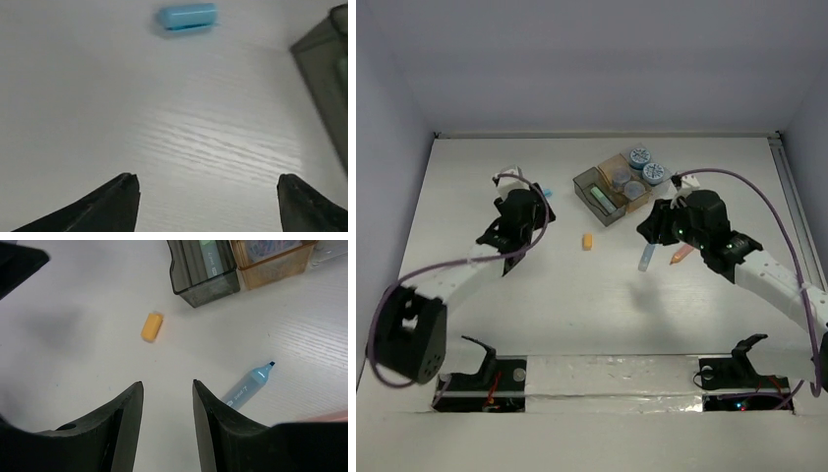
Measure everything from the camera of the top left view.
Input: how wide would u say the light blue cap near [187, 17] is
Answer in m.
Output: About 0.019 m
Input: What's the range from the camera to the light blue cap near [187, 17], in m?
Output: About 0.276 m
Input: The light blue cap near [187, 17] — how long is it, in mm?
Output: About 45 mm
